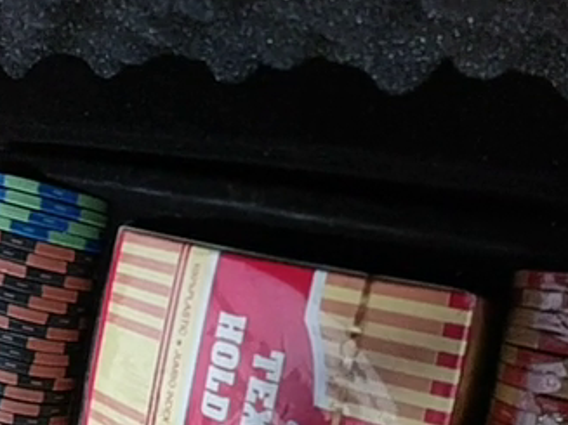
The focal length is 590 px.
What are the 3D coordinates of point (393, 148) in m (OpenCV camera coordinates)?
(0.019, -0.011, 0.104)

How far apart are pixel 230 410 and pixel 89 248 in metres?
0.057

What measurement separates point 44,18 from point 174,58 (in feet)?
0.123

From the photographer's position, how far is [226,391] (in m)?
0.119

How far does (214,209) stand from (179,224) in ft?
0.058

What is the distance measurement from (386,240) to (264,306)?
0.095 ft

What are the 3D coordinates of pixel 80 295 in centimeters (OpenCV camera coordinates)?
(-5.2, 2.2, 14.6)

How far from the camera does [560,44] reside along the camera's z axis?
7.6cm

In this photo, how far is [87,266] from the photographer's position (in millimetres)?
146

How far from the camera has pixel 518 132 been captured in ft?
0.306

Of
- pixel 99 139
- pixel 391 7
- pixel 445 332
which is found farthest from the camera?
pixel 99 139

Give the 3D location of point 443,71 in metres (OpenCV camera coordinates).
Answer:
(0.027, -0.024, 0.097)

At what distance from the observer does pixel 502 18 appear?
2.78 inches

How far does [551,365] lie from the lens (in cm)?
8.7

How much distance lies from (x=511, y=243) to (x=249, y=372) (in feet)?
0.188

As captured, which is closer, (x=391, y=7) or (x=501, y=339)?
(x=391, y=7)

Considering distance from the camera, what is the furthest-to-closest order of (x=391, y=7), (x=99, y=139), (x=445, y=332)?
1. (x=99, y=139)
2. (x=445, y=332)
3. (x=391, y=7)

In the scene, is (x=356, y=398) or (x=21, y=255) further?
(x=21, y=255)

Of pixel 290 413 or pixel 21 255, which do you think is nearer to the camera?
pixel 290 413

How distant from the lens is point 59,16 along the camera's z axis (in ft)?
0.296

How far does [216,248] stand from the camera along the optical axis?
129 mm

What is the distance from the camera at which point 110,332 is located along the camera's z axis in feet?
0.460

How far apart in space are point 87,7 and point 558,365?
98mm
